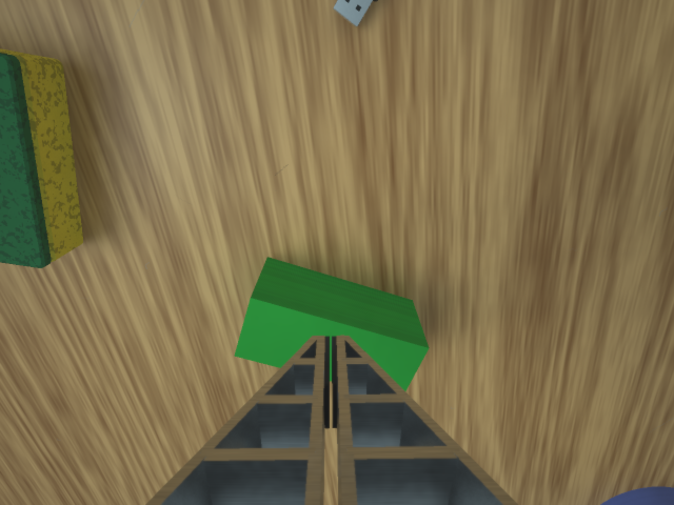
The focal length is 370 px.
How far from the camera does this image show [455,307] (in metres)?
0.218

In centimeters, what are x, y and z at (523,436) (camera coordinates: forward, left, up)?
(26.1, -13.1, -12.9)

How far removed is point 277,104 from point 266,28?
0.100ft

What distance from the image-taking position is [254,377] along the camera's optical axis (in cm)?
24.0

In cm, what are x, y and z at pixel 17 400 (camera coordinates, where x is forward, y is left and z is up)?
(24.9, 21.4, -9.9)

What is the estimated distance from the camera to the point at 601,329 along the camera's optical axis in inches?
8.82

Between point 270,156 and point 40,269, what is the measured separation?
0.147 meters

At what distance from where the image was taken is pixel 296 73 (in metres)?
0.168

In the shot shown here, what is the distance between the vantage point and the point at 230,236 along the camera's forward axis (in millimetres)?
200

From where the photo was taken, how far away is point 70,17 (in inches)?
6.27

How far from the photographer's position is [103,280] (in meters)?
0.211

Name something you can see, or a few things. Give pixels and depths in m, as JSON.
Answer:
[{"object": "block", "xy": [329, 309], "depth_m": 0.178}]

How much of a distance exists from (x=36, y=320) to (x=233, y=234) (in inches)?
5.36

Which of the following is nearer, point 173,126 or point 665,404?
point 173,126

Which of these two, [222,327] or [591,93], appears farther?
[222,327]

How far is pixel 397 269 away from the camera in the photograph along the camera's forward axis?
20.8cm

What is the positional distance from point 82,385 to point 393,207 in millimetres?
230

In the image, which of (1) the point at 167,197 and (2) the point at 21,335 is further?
(2) the point at 21,335
